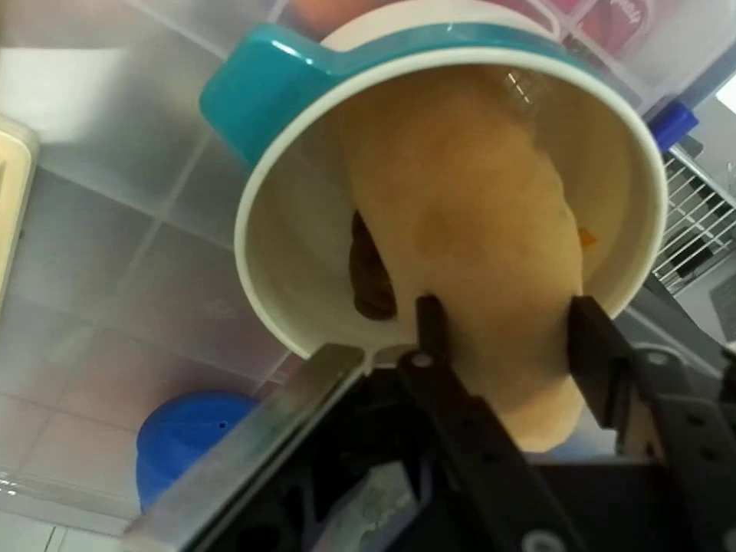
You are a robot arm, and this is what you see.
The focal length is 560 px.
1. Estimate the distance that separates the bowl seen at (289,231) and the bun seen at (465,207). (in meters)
Around 0.067 m.
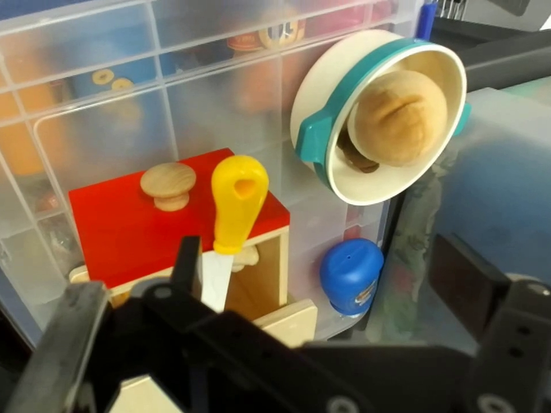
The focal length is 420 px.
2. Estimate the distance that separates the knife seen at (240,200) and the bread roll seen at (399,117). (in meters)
Around 0.103 m.
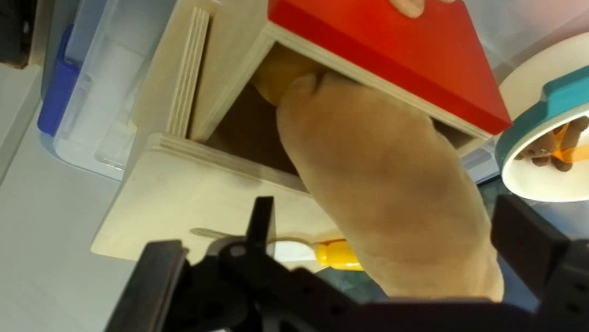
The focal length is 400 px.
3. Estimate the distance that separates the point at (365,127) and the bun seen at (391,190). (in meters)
Around 0.025 m.
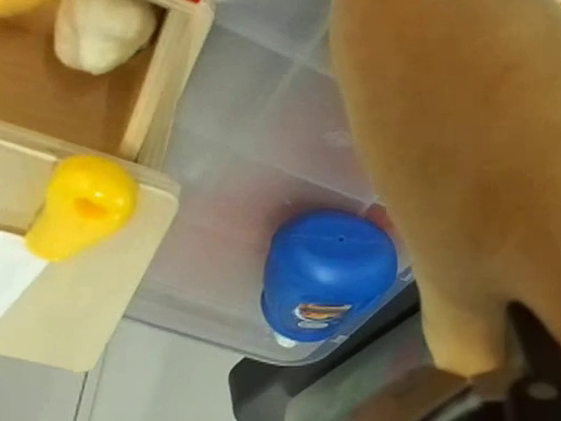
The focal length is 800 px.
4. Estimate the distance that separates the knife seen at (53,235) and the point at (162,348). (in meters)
Around 1.197 m.
